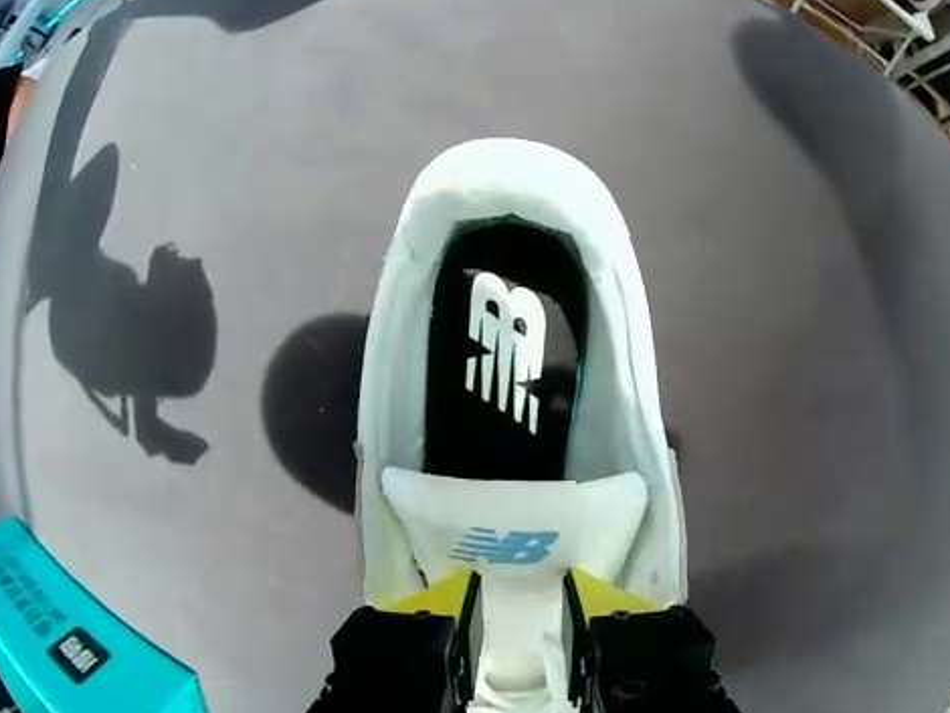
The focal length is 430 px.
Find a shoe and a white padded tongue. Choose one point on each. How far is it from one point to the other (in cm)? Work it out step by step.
Shoe: at (516, 459), depth ≈ 16.0 cm
White padded tongue: at (498, 528), depth ≈ 10.1 cm
Offset in the image plane ≈ 1.1 cm
Depth offset = 16.0 - 10.1 = 5.9 cm
Straight-line distance = √(offset in the image plane² + depth offset²) = √(1.1² + 5.9²) = 6.0 cm
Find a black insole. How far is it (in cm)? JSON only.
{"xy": [508, 326], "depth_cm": 15.3}
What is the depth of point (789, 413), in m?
0.21
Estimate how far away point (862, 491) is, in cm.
21.5
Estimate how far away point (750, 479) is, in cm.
21.2
